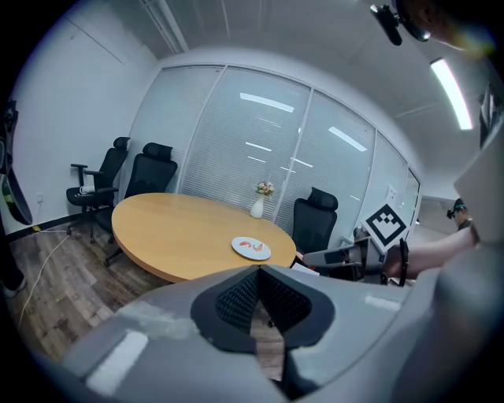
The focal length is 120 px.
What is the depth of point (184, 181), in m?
1.16
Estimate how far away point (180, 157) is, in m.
1.11
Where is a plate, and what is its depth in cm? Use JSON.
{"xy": [261, 252], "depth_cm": 42.2}
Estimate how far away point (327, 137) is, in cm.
109.4
